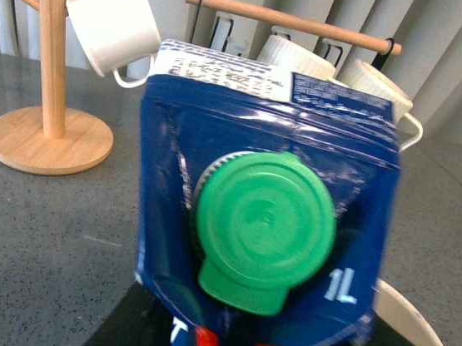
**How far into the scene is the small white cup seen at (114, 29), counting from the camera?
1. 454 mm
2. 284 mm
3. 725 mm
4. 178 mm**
2.

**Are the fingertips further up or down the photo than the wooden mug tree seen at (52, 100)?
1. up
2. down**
2.

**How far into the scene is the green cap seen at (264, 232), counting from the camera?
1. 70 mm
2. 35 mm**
1.

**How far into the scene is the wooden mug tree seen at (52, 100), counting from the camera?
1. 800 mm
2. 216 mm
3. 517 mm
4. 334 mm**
4.

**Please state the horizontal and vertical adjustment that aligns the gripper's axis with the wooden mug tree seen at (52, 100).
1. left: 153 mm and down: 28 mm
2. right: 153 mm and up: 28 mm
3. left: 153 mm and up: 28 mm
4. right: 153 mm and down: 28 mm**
1.

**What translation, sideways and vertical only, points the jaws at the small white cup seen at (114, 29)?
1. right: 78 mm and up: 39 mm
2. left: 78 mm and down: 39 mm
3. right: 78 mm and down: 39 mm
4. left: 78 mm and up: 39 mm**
4.

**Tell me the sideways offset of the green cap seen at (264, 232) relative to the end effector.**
Right: 5 mm

